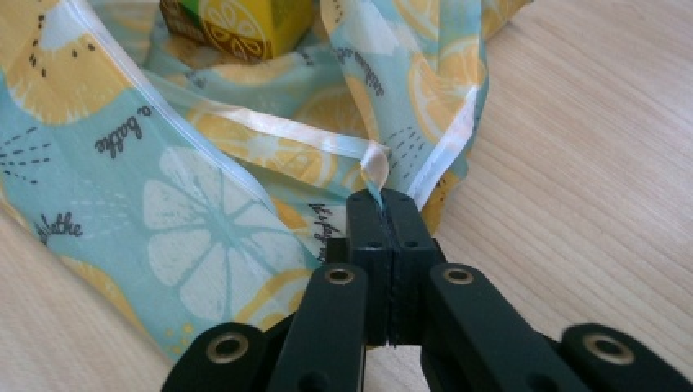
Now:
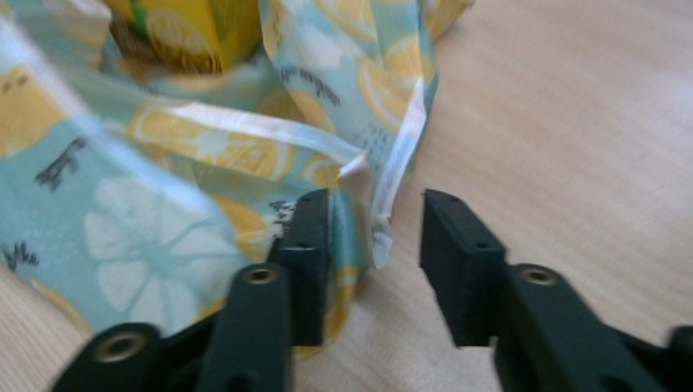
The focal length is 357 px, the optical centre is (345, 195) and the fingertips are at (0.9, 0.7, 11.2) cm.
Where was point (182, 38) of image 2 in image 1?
[235, 21]
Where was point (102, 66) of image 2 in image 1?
[149, 54]
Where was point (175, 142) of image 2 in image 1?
[227, 144]
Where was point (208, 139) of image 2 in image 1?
[258, 143]
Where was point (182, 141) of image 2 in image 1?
[233, 143]
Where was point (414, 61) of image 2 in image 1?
[469, 67]
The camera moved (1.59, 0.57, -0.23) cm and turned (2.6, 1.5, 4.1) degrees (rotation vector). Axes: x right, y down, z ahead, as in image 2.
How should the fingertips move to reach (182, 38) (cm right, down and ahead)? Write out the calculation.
Same point in image 1: (235, 21)
Lens distortion: small
With the camera's turn undone = (235, 21) rotated by (-2.6, -1.5, -4.1) degrees = (216, 48)
Disparity in x = 216 - 182 = 34 px
Pixels from centre = 216 - 345 = -129 px
Depth = (focal length · move right - pixels from centre · move ahead) / disparity = (357 · 1.59 - (-129) · (-0.23)) / 34 = (567.63 - 29.67) / 34 = 537.96 / 34 = 15.8 cm
Right of the camera = (x - centre x) · depth / focal length = (182 - 345) · 15.8 / 357 = -7.2 cm
Down from the camera = (y - centre y) · depth / focal length = (38 - 195) · 15.8 / 357 = -6.9 cm
From the fingertips = (right, down, depth) - fingertips = (-7.2, -6.9, 15.8) - (0.9, 0.7, 11.2) = (-8.1, -7.6, 4.6) cm
If I closed now, would that point be between the fingertips? no
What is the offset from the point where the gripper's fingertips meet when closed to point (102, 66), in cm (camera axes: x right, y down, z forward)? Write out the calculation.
Same point in image 1: (149, 54)
Lens distortion: small
With the camera's turn undone = (149, 54) rotated by (-2.6, -1.5, -4.1) degrees = (131, 85)
Disparity in x = 131 - 102 = 29 px
Pixels from centre = 131 - 345 = -214 px
Depth = (focal length · move right - pixels from centre · move ahead) / disparity = (357 · 1.59 - (-214) · (-0.23)) / 29 = (567.63 - 49.22) / 29 = 518.41 / 29 = 17.9 cm
Right of the camera ≈ -12.4 cm
Down from the camera ≈ -6.6 cm
From the fingertips = (right, down, depth) - fingertips = (-12.4, -6.6, 17.9) - (0.9, 0.7, 11.2) = (-13.3, -7.3, 6.7) cm
If I closed now, would that point be between the fingertips? no
